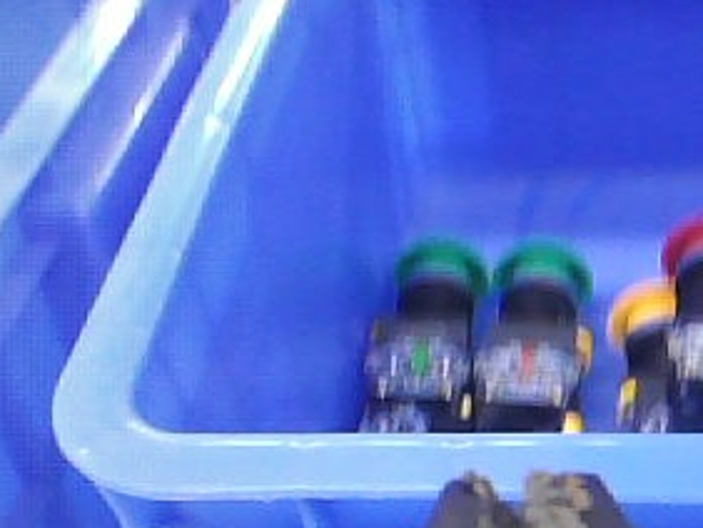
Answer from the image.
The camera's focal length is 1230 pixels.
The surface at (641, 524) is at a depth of 230 millimeters.
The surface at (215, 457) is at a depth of 232 millimeters.
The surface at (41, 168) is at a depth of 320 millimeters.
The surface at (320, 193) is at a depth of 394 millimeters.
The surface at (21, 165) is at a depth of 319 millimeters.
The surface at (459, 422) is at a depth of 412 millimeters.
